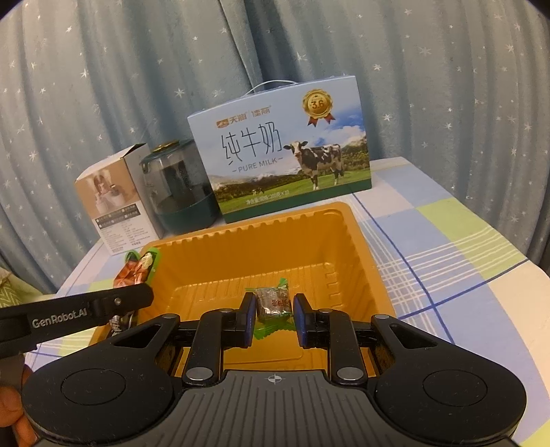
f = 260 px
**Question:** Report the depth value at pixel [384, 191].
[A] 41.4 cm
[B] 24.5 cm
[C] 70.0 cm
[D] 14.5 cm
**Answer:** A

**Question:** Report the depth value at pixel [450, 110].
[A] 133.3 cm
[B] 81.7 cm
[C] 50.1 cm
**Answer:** C

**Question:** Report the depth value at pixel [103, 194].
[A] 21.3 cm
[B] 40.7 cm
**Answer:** B

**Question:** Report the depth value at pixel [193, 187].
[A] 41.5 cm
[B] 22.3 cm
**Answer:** A

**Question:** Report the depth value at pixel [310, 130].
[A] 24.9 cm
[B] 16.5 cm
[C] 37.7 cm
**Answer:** C

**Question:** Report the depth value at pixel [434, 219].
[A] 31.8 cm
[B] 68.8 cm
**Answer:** A

